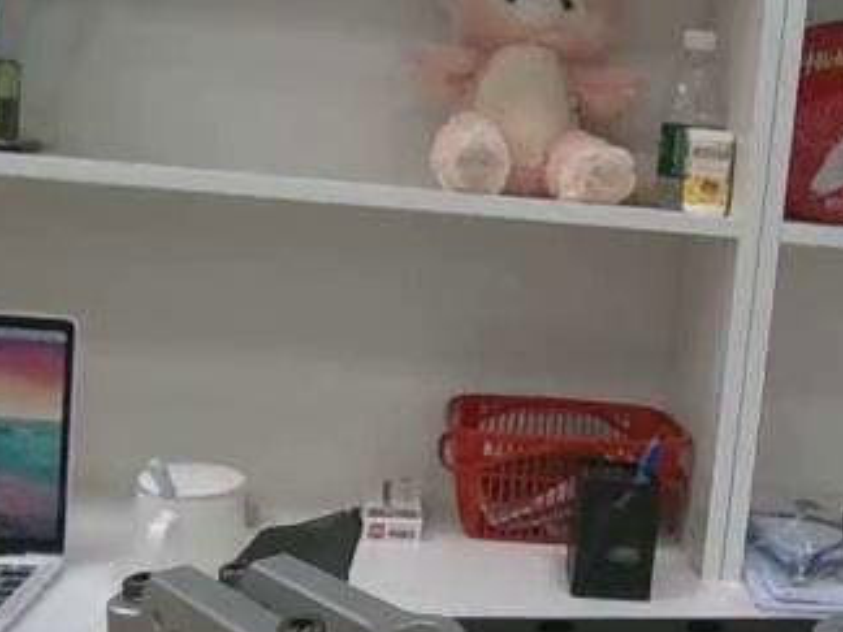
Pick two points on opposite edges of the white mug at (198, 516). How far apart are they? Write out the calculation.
Actual size ≈ 8.2 cm
Edge pixels: (139, 516), (245, 516)
Apparent size = 245 - 139 = 106 px
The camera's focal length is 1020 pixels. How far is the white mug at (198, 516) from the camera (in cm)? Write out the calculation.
Depth = focal length · actual size / apparent size = 1020 · 8.2 / 106 = 78.9 cm
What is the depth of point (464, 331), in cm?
117.2
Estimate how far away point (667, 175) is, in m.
1.031
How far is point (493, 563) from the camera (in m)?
0.976
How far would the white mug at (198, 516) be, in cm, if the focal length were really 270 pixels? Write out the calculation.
Depth = focal length · actual size / apparent size = 270 · 8.2 / 106 = 20.9 cm
